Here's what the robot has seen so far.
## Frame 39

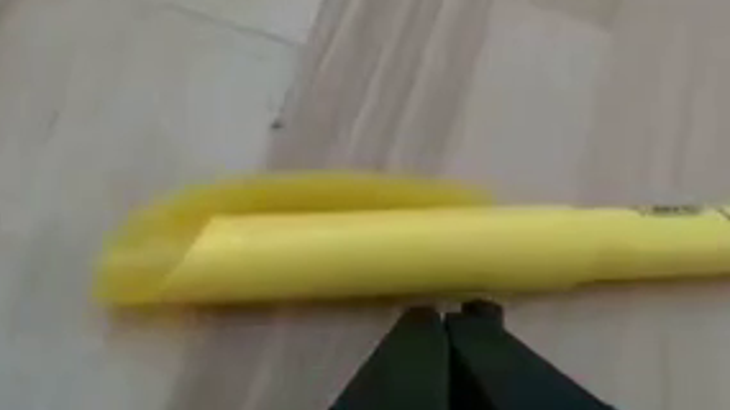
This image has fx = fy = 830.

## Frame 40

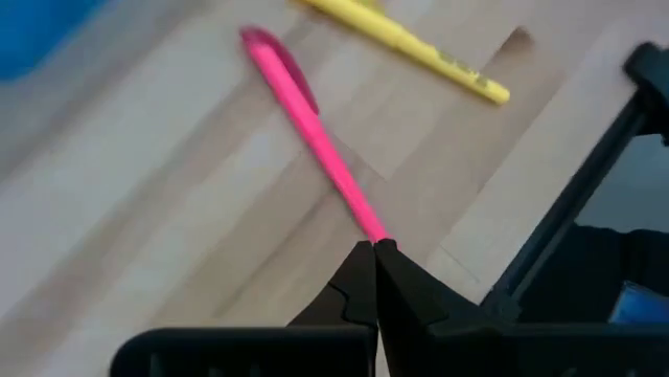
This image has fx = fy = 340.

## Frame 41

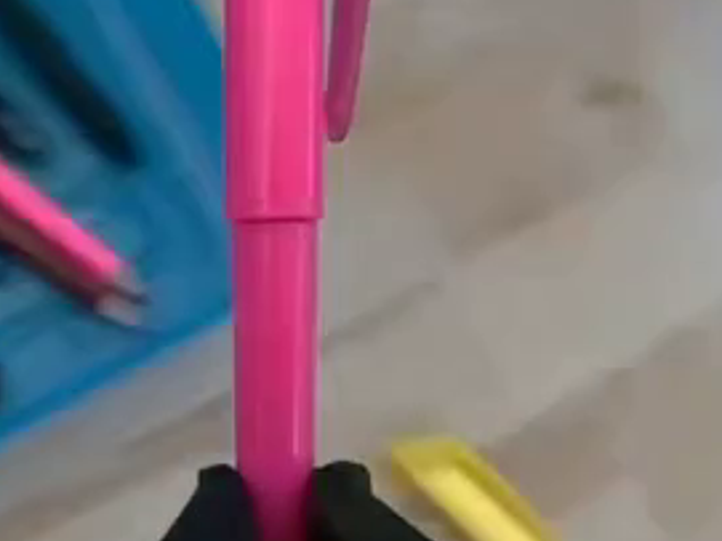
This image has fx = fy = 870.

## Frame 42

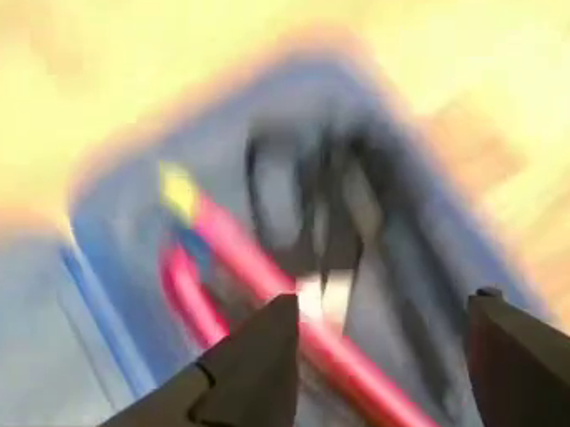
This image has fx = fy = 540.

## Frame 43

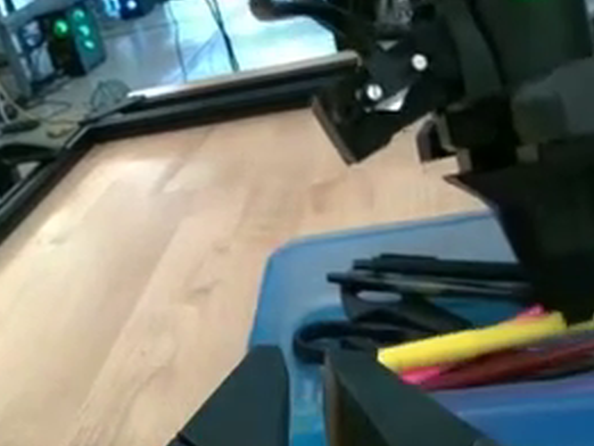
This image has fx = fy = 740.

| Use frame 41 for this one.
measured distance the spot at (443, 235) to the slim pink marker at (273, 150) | 158 millimeters |
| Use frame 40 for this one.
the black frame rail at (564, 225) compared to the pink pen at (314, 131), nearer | The pink pen |
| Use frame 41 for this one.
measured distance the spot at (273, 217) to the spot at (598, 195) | 194 millimeters |
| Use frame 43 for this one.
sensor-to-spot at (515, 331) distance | 322 millimeters |
